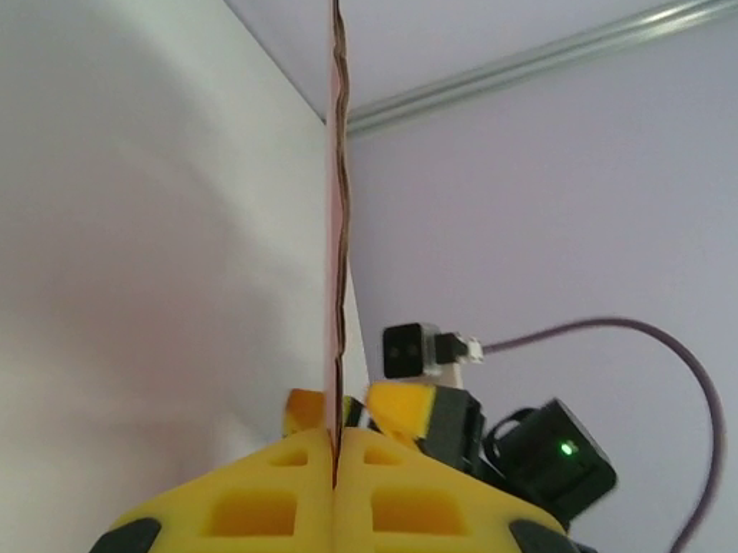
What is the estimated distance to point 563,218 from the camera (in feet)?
2.551

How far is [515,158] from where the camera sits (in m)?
0.820

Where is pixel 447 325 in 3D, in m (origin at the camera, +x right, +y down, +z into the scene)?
(0.108, 0.068, 0.793)

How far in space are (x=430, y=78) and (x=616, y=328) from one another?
1.446ft

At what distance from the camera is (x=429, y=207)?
0.845 meters

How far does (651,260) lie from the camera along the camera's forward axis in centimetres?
73.1

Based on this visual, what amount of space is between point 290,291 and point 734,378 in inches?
20.41

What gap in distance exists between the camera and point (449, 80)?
2.791 ft

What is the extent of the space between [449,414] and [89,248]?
228 millimetres

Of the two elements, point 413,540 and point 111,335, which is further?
point 111,335

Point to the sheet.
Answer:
(337, 194)

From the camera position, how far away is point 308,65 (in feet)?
2.588

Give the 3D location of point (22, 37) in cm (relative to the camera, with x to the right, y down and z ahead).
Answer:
(-19.3, -13.3, 29.3)

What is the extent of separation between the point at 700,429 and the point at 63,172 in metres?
0.709

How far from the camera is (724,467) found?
0.655 metres

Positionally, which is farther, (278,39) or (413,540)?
(278,39)

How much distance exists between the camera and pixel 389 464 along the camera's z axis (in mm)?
81

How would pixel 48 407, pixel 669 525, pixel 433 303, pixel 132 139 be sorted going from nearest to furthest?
pixel 48 407
pixel 132 139
pixel 669 525
pixel 433 303
